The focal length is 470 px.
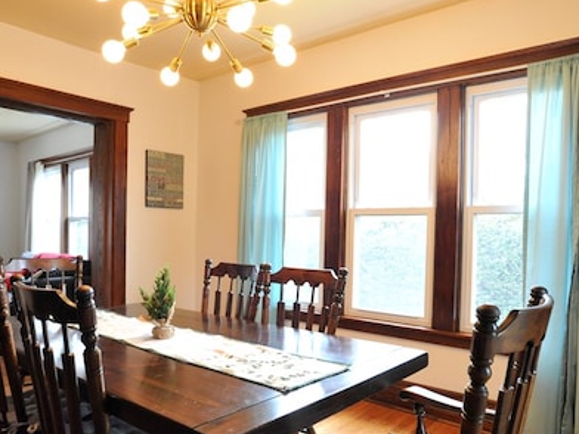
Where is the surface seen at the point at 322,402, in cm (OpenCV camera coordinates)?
(9, 52, 128)

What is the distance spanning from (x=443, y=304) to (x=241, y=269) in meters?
1.34

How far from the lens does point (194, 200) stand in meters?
4.48

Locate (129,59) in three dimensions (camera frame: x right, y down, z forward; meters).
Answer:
(-1.33, -1.30, 3.94)

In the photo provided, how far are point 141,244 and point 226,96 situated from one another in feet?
5.02

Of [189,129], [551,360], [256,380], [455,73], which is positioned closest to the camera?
[256,380]

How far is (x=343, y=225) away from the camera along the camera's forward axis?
350 cm

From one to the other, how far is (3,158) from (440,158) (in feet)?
23.7

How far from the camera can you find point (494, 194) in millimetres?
2921

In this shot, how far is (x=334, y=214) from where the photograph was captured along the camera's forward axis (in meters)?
3.53

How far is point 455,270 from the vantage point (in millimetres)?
2991

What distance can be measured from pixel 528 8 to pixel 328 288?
198 cm

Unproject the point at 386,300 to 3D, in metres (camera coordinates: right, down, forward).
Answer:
(0.69, 0.60, 3.30)

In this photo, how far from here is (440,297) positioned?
301 centimetres

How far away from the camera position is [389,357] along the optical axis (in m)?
1.71

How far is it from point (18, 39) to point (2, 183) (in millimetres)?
5016

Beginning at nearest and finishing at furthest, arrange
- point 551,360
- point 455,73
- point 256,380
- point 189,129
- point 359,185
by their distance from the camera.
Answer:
point 256,380, point 551,360, point 455,73, point 359,185, point 189,129

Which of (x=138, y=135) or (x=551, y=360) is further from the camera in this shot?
(x=138, y=135)

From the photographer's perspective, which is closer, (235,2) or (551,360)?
(235,2)

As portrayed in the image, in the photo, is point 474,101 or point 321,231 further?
point 321,231

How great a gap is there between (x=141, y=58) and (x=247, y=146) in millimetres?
1130

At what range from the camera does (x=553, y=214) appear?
252cm

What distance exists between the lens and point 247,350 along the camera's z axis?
5.90ft
